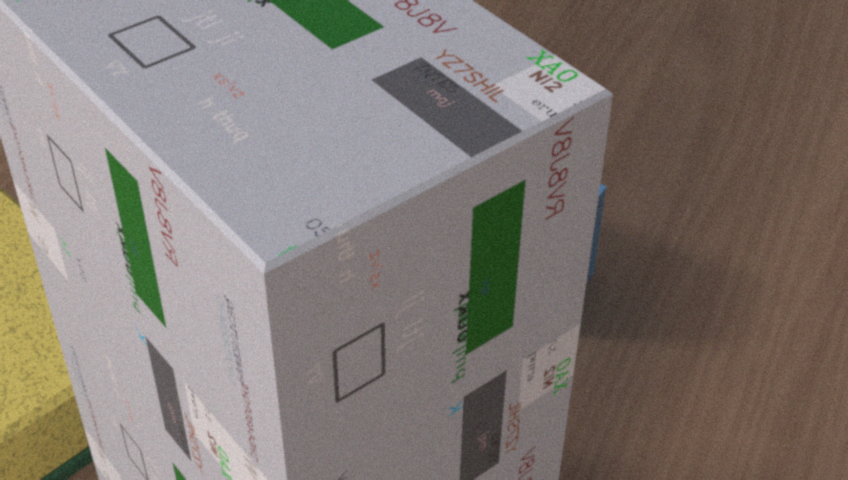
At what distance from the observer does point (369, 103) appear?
174 millimetres

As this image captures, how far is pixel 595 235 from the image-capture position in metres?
0.383

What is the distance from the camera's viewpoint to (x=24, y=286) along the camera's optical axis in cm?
34.8

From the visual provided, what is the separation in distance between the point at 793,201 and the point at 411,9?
0.880ft

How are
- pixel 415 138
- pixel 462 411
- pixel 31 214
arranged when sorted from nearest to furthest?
pixel 415 138
pixel 462 411
pixel 31 214

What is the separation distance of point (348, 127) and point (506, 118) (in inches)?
0.87

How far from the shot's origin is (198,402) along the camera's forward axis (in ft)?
0.654

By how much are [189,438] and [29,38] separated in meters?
0.073

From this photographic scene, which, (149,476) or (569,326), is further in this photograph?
(149,476)

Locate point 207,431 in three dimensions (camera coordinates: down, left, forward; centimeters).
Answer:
(3.2, 3.6, 20.3)

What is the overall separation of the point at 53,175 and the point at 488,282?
0.080 metres

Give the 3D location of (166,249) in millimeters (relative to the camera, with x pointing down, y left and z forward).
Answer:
(1, 37, 178)

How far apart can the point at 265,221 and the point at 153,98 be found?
0.104ft

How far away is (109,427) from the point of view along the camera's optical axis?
26.5cm

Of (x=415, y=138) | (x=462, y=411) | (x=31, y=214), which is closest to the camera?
(x=415, y=138)

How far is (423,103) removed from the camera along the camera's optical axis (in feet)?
0.572

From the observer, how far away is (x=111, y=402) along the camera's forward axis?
25.3 cm

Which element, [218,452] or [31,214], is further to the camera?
[31,214]

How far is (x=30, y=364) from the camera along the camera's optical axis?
1.073 ft

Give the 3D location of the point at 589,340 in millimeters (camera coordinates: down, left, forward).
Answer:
(31, -51, 378)

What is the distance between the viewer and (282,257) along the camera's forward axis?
0.152 metres

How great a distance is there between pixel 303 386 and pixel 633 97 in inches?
12.75

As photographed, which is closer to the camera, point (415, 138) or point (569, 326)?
point (415, 138)
